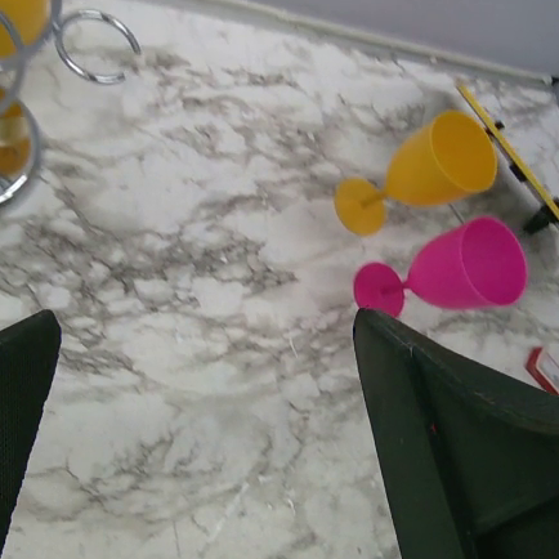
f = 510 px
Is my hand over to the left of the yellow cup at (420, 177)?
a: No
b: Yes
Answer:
b
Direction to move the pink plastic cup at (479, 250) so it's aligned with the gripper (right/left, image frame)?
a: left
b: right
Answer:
a
